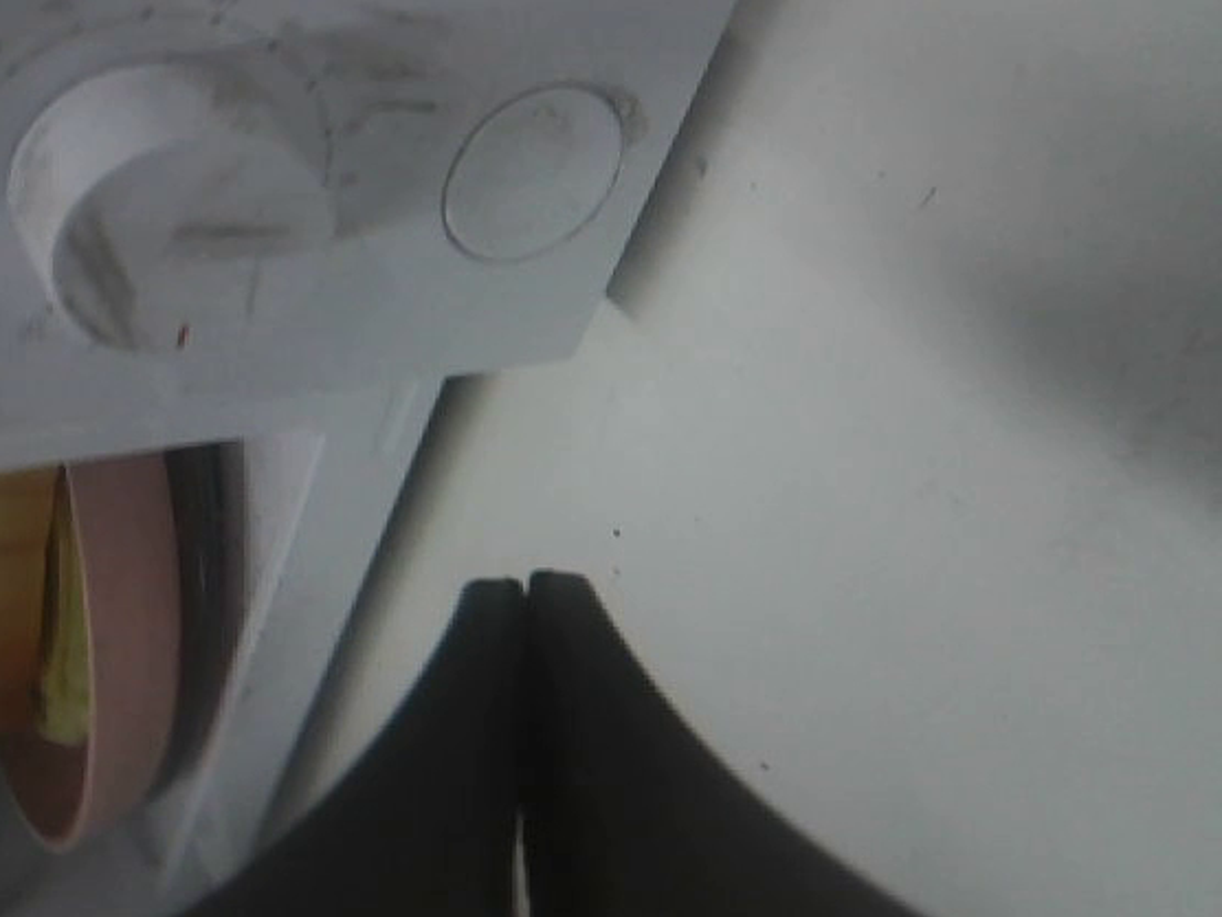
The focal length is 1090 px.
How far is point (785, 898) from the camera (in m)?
0.063
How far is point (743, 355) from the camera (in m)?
0.212
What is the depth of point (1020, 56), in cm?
16.2
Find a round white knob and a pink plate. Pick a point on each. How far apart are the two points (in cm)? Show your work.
Round white knob: at (163, 174), depth ≈ 12.8 cm
Pink plate: at (106, 502), depth ≈ 29.0 cm
Gap in the image plane ≈ 8.8 cm
Depth gap = 29.0 - 12.8 = 16.2 cm
Straight-line distance = √(gap in the image plane² + depth gap²) = √(8.8² + 16.2²) = 18.4 cm
